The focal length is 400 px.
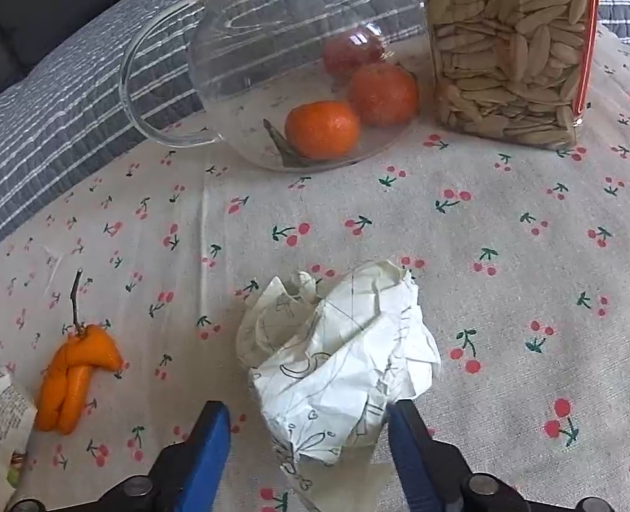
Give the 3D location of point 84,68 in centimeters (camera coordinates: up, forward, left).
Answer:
(20.6, 33.4, 23.8)

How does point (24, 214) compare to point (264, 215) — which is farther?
point (24, 214)

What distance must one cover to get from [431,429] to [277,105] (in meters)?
0.166

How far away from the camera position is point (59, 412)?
0.565ft

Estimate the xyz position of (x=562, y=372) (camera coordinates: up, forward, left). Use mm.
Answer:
(-40, 123, -93)

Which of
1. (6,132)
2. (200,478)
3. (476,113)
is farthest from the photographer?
(6,132)

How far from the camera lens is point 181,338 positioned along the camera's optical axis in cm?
18.1

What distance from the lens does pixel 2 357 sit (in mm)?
231

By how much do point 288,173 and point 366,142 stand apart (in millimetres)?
46

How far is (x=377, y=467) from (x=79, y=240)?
0.260 metres

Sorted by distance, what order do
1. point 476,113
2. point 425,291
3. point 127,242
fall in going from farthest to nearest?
point 127,242 > point 476,113 > point 425,291

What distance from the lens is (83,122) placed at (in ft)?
0.976

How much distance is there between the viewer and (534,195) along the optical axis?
6.62 inches

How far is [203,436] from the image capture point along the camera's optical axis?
9.1cm

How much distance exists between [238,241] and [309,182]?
1.89 inches

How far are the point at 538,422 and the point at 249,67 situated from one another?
0.200 metres

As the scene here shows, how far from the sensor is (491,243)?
16.2 cm

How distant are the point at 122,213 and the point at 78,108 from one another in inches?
5.64

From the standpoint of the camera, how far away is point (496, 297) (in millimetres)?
148

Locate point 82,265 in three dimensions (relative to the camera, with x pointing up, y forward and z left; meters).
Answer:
(-0.002, 0.245, 0.163)

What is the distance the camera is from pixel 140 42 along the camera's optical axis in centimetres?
16.1

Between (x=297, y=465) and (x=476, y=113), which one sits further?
(x=476, y=113)

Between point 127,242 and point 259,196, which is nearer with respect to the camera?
point 259,196
